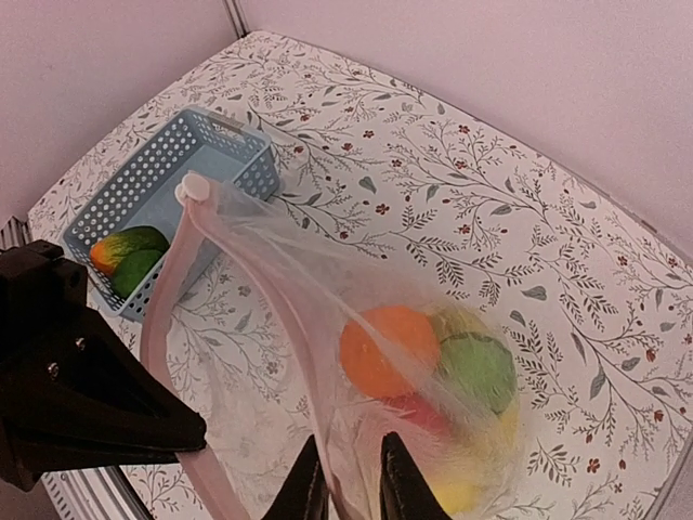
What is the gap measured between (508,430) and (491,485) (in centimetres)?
5.7

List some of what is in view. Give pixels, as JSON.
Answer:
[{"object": "pink zipper strip", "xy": [164, 313]}]

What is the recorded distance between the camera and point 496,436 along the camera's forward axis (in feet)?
0.99

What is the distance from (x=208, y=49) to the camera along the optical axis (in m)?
0.78

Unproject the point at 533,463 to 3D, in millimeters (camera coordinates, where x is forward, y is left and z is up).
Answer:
(302, -188, -208)

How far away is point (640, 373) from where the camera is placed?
1.048 ft

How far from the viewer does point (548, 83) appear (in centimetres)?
40.7

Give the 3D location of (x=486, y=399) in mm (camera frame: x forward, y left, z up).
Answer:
(318, -132, -135)

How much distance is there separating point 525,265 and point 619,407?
205mm

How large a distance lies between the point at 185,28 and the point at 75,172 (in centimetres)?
41.8

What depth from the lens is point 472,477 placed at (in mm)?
283

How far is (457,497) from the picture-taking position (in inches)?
10.93

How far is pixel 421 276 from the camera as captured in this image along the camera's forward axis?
0.42 meters

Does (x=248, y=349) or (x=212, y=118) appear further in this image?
(x=212, y=118)

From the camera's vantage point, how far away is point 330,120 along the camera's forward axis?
564 millimetres

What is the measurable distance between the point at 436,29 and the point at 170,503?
28.29 inches

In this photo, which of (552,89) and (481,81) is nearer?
(552,89)

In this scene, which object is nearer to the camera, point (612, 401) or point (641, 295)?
point (612, 401)
